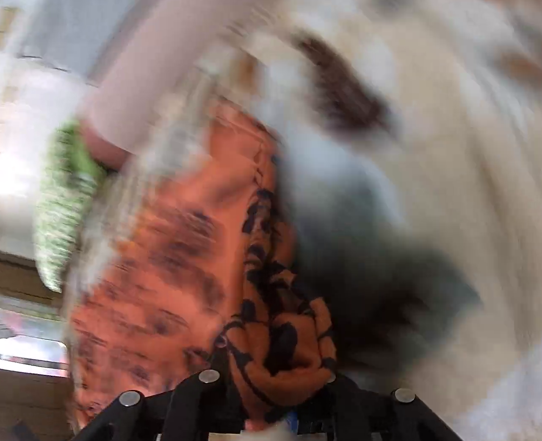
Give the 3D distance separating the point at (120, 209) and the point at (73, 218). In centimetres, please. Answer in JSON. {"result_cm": 26.0}
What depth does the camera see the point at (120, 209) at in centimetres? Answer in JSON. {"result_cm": 41.2}
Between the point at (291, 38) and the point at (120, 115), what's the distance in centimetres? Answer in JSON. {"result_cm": 46.3}
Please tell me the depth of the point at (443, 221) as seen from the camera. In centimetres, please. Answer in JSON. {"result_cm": 8.1}
